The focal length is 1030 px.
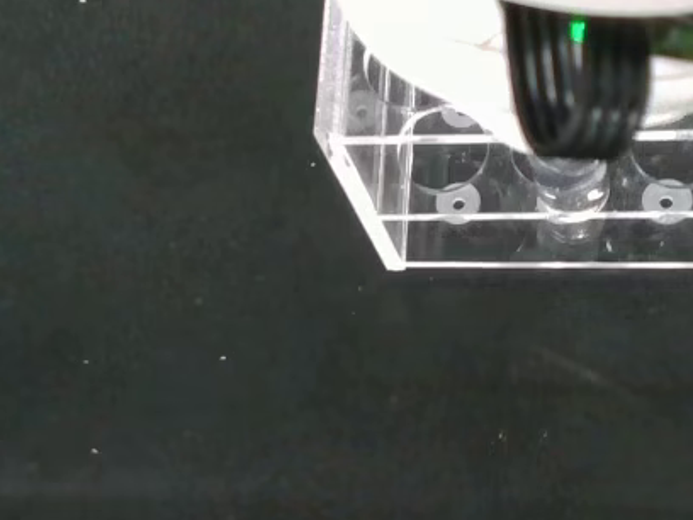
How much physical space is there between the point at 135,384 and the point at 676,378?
12.6 centimetres

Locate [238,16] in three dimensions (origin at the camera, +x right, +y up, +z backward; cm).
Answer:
(-2.9, 6.5, -28.0)

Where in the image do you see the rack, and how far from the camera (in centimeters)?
(647, 233), 23.7 centimeters

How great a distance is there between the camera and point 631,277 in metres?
0.235

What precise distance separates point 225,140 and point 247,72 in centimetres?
2.0

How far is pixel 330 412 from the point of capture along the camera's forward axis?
238 millimetres

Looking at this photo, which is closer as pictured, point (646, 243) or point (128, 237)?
point (646, 243)

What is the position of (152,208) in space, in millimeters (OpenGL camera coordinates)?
(-49, 13, -265)

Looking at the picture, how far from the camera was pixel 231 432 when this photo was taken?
241 millimetres

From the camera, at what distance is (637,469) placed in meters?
0.221

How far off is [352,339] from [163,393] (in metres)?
0.047

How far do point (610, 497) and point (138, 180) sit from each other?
14.0 cm

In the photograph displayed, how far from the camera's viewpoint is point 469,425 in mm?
231

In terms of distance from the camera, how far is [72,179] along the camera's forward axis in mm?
273

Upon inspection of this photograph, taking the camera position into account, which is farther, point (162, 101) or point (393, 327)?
point (162, 101)

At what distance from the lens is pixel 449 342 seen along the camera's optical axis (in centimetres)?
23.8

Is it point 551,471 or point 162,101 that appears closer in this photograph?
point 551,471

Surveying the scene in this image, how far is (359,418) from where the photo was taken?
0.237m
